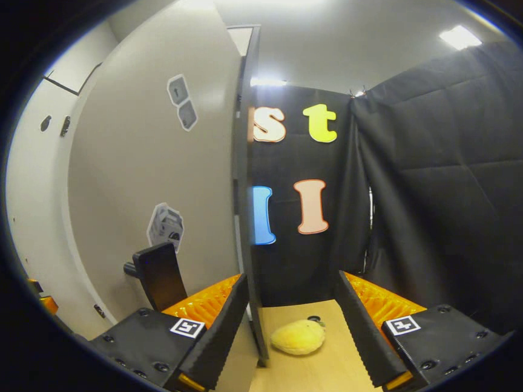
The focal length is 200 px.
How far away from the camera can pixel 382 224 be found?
82.1 centimetres

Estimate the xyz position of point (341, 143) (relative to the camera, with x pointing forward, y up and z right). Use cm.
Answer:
(100.8, 35.1, 45.4)

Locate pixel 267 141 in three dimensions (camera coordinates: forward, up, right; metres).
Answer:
(0.945, 0.314, 0.026)

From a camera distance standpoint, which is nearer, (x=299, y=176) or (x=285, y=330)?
(x=285, y=330)

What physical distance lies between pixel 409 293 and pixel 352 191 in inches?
26.47

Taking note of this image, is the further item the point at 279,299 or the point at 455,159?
the point at 279,299

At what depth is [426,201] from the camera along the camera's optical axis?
1.749 feet

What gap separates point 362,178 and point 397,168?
0.831ft

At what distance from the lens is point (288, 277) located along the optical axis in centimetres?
92.9

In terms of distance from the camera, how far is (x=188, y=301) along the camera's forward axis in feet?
0.324

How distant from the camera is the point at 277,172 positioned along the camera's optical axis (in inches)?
37.15

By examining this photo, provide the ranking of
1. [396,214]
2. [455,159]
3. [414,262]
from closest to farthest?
[455,159], [414,262], [396,214]

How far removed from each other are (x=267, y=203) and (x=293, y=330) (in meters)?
0.597

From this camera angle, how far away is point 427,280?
1.566ft

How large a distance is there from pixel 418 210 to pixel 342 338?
645mm

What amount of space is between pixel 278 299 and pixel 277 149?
908mm

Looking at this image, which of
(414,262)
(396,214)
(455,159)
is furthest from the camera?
(396,214)

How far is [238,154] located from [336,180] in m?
0.835

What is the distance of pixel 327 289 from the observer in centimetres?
97.0

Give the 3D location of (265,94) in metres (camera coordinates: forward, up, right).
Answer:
(0.961, 0.649, 0.001)

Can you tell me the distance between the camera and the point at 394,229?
0.712 meters

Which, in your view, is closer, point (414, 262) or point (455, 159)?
point (455, 159)

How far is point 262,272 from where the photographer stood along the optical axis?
0.903 metres
